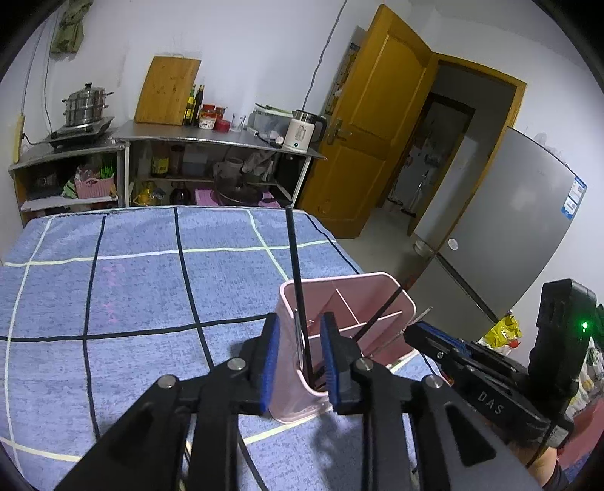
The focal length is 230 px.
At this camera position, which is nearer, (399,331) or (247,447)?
(247,447)

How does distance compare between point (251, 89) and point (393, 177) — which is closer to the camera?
point (251, 89)

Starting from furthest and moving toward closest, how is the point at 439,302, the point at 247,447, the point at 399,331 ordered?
the point at 439,302 > the point at 399,331 > the point at 247,447

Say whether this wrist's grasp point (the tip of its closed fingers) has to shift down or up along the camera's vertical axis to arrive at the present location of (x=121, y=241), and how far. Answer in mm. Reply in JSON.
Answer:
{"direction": "up", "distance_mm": 68}

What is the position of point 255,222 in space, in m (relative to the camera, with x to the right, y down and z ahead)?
(-0.097, -0.083, 0.507)

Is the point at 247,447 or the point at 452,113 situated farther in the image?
the point at 452,113

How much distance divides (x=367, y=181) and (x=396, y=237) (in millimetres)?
1165

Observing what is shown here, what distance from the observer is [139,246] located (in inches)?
13.19

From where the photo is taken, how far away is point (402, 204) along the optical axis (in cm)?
356.3

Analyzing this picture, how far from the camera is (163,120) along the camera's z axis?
1.007m

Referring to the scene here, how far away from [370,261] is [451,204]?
1.447m

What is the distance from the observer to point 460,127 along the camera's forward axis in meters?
2.124

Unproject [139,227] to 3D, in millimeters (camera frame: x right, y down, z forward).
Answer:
(-306, -63, 367)

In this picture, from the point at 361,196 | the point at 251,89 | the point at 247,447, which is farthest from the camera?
the point at 361,196

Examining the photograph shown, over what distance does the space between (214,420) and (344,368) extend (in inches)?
1.96

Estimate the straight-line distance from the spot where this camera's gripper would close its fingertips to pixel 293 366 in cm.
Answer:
6.5

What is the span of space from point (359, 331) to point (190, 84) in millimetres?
1472

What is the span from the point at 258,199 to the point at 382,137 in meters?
1.044

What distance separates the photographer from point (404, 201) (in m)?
3.570

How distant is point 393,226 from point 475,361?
3.070m

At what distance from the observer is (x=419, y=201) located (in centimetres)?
349.0

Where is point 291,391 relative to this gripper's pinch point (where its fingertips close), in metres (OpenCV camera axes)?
(-0.006, 0.081, 0.050)

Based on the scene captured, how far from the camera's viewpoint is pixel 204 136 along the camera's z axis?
971 mm

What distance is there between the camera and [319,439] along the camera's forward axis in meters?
0.209

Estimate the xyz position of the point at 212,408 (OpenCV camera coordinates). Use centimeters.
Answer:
(-2.6, 4.5, 5.7)

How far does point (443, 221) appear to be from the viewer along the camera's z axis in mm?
2455

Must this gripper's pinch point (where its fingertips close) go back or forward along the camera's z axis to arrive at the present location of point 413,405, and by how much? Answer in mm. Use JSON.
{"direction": "back", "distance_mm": 67}
